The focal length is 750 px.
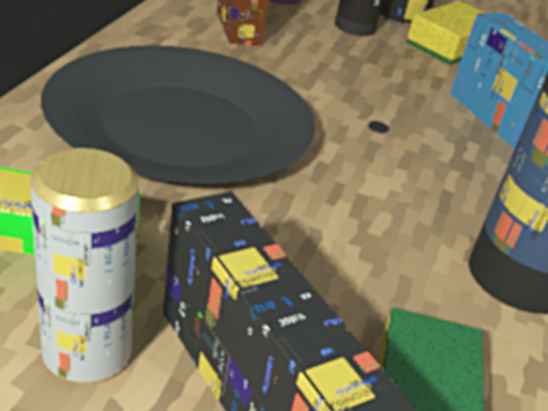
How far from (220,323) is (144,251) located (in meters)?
0.147

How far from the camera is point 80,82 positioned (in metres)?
0.701

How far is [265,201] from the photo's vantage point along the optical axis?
621 mm

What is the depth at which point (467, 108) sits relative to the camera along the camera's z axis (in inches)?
32.42

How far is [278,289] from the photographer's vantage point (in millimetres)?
395

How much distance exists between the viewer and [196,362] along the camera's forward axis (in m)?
0.461

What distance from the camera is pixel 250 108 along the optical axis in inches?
28.81

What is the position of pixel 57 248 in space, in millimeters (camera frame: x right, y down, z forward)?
(-109, 22, 378)

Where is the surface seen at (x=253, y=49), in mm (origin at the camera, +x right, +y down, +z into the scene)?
(-23, -172, 855)

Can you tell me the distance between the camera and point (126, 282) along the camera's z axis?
40.8 cm

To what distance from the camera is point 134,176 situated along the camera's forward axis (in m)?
0.389

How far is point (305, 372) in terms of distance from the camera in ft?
1.148

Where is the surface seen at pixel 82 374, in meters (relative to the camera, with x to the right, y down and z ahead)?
(-0.112, 0.098, 0.430)
